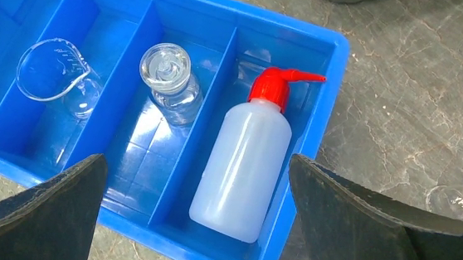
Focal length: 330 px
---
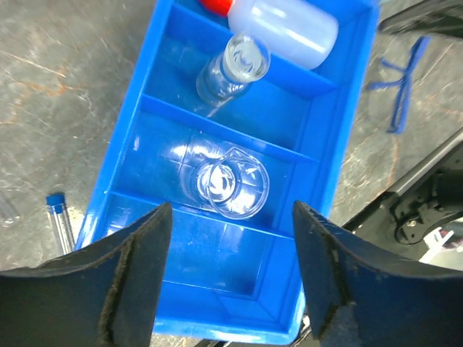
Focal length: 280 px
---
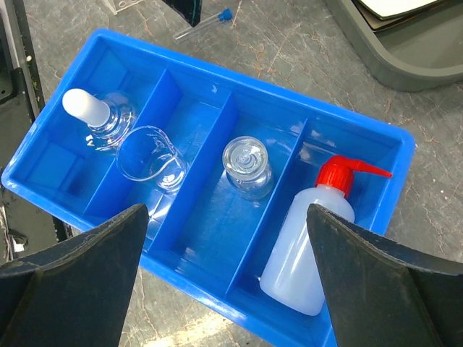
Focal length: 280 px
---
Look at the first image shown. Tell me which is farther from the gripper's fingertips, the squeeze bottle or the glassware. The glassware.
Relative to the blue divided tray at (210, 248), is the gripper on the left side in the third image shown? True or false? False.
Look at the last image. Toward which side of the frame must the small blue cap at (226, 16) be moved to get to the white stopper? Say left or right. Left.
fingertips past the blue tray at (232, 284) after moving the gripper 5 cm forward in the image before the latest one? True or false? True.
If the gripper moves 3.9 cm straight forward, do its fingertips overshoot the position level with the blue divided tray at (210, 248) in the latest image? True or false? False.
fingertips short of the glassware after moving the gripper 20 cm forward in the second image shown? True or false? False.
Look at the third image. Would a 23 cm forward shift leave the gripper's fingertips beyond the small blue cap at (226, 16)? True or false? False.
